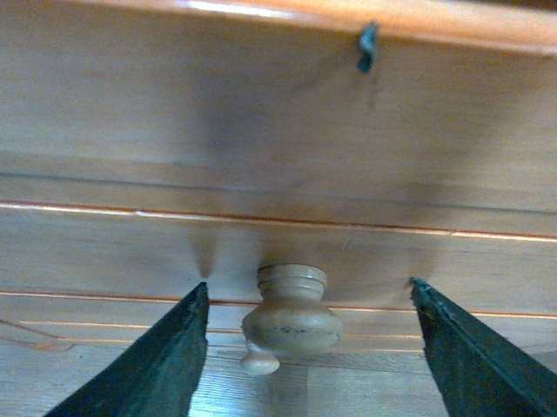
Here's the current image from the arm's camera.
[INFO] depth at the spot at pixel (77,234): 2.8 in
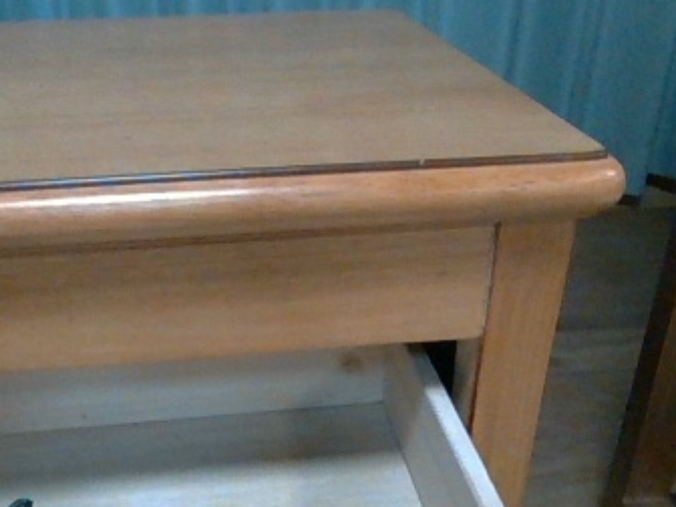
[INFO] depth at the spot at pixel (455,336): 15.4 in
